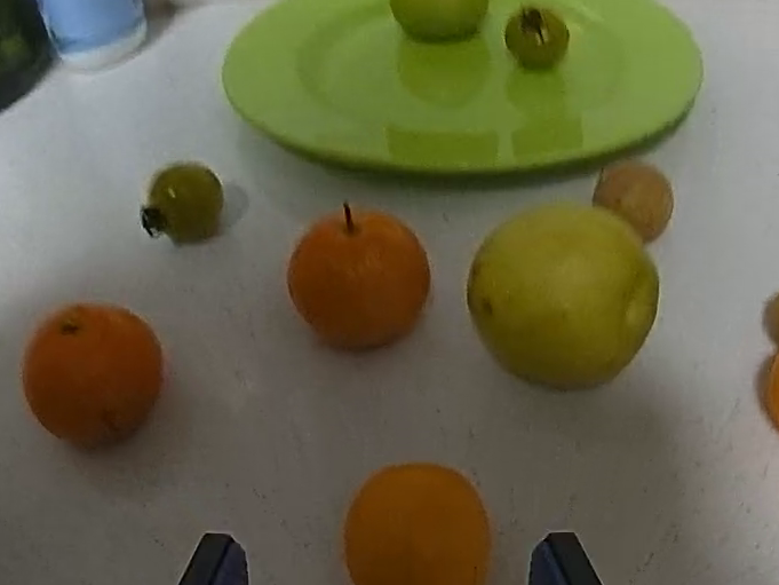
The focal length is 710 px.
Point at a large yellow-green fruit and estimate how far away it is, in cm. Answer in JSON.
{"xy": [562, 298], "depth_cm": 16.9}
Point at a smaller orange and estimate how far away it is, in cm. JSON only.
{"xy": [418, 543], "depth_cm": 14.4}
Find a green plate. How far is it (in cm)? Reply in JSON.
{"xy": [618, 109], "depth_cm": 26.6}
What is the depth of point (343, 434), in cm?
19.6
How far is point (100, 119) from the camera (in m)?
0.331
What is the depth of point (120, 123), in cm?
32.6
